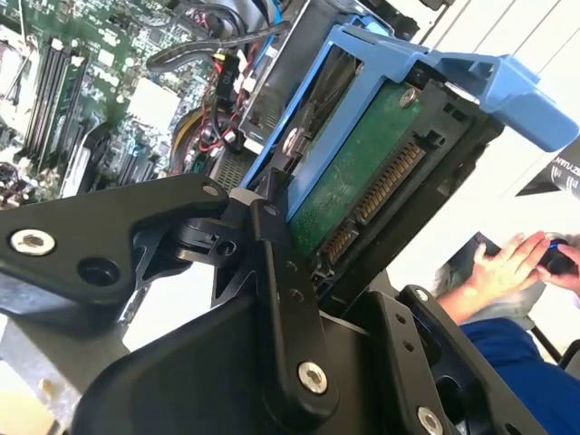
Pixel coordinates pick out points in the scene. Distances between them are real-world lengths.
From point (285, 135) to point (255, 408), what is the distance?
14.7cm

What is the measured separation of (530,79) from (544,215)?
61.4 centimetres

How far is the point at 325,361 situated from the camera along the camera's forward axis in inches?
2.75

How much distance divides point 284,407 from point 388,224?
0.188 feet

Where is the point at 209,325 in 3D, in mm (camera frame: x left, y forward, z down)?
(16, 73, 22)

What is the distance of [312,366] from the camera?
6.7cm

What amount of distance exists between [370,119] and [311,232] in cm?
4.0

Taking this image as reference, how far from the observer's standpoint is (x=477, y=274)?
0.624m

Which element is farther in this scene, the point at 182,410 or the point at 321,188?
the point at 321,188

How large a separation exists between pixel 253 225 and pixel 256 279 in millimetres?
20

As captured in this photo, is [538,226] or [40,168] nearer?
[40,168]

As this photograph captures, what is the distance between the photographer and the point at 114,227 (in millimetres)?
77

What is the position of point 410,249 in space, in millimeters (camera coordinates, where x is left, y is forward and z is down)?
(-176, 517, 49)

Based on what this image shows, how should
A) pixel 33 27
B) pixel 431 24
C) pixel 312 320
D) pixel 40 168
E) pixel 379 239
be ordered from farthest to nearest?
pixel 40 168, pixel 33 27, pixel 431 24, pixel 379 239, pixel 312 320

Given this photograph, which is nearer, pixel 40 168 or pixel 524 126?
pixel 524 126

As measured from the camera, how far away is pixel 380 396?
3.13 inches

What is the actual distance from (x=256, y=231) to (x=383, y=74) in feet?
0.198

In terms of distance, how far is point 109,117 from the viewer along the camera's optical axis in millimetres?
396

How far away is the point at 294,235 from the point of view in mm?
123

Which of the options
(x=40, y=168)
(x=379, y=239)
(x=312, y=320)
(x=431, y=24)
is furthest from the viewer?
(x=40, y=168)

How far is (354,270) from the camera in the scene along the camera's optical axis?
0.107 metres

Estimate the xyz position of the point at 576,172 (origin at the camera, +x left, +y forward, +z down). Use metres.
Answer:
(-0.345, 0.425, -0.052)

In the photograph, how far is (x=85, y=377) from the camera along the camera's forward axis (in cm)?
6.1
